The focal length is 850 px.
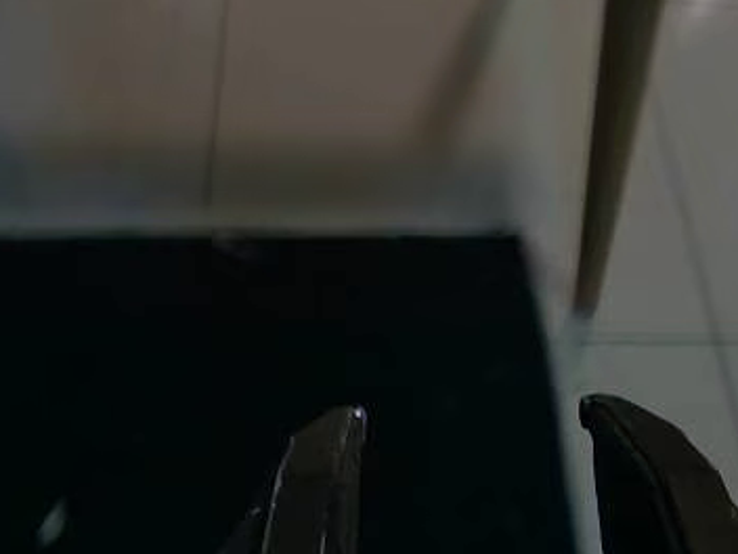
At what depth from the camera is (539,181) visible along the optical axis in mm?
946

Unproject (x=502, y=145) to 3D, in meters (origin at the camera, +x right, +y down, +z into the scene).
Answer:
(0.155, -0.151, 0.972)

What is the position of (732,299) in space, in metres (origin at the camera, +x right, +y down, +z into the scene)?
(0.387, 0.023, 0.877)

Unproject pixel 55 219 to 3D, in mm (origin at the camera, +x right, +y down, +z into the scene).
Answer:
(-325, -60, 901)

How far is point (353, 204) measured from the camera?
923 millimetres

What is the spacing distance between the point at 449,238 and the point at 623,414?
2.649 ft

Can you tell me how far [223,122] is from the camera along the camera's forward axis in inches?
38.59

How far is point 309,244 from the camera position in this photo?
2.915ft

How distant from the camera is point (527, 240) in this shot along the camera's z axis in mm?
901

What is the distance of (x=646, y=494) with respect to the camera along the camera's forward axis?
85mm

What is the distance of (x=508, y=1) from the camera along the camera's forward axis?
1.104 m

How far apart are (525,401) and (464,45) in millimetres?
482

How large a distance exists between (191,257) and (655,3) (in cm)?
50.6

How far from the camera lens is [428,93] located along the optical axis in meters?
1.012

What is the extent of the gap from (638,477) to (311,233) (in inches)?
32.25

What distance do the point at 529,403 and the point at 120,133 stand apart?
1.780 feet

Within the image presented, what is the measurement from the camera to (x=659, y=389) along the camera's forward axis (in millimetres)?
821
